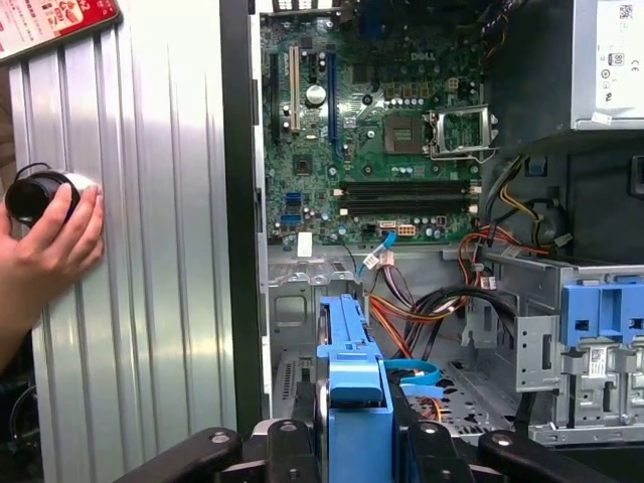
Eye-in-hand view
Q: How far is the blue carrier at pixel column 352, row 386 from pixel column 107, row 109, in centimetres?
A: 44.3 cm
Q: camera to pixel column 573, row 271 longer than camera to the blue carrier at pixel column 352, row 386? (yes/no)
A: yes
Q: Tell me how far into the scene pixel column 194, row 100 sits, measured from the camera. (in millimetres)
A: 440 mm
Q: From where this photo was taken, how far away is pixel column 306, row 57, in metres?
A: 0.422 m
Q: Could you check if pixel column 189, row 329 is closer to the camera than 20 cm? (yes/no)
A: no
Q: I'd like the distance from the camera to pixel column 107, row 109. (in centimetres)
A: 43.7 cm
